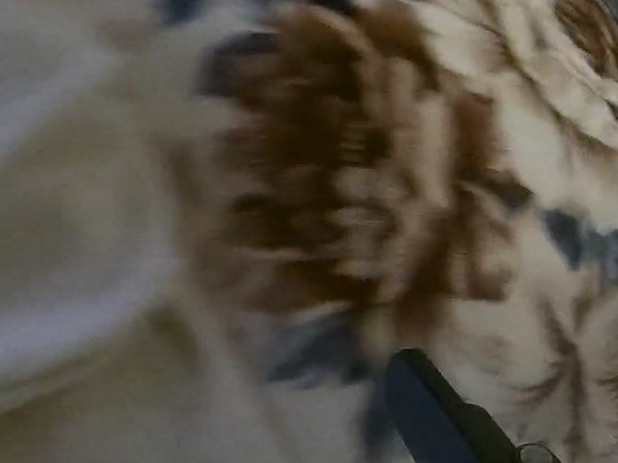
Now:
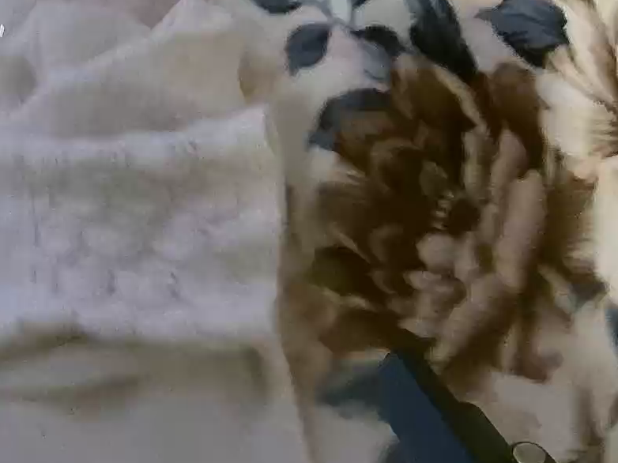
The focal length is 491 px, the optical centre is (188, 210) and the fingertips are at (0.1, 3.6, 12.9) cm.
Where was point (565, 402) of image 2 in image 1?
[528, 316]
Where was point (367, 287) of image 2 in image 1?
[293, 234]
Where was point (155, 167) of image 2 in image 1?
[29, 135]
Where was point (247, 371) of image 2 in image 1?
[186, 358]
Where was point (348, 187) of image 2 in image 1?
[248, 131]
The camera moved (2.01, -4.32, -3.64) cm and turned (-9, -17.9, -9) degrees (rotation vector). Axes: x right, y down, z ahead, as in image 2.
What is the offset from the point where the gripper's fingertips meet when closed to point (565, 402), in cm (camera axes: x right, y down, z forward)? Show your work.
In image 1: (528, 316)
Lens distortion: too large to triangulate
Depth by eye ≈ 18.3 cm
Right of the camera ≈ 19.6 cm
Down from the camera ≈ 10.0 cm
From the fingertips = (right, down, depth) - fingertips = (19.6, 10.0, 18.3) - (0.1, 3.6, 12.9) = (19.5, 6.4, 5.4) cm
Is that point where the fingertips would close? no
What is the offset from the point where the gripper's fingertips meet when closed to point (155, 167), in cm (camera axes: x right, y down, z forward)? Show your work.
In image 1: (29, 135)
Lens distortion: small
Without the rotation = (29, 135) rotated by (9, 17.9, 9) degrees = (204, 46)
Disparity in y = 46 - 167 = -121 px
Pixels from centre = 46 - 210 = -164 px
Depth = (focal length × move down - pixels from centre × move ahead) / disparity = (491 × (-4.32) - (-164) × (-3.64)) / (-121) = (-2121.12 - 596.96) / (-121) = -2718.08 / (-121) = 22.5 cm
Right of the camera = (x - centre x) × depth / focal length = (155 - 188) × 22.5 / 491 = -1.5 cm
Down from the camera = (y - centre y) × depth / focal length = (167 - 210) × 22.5 / 491 = -2.0 cm
From the fingertips = (right, down, depth) - fingertips = (-1.5, -2.0, 22.5) - (0.1, 3.6, 12.9) = (-1.6, -5.6, 9.6) cm
Is that point where the fingertips would close? no
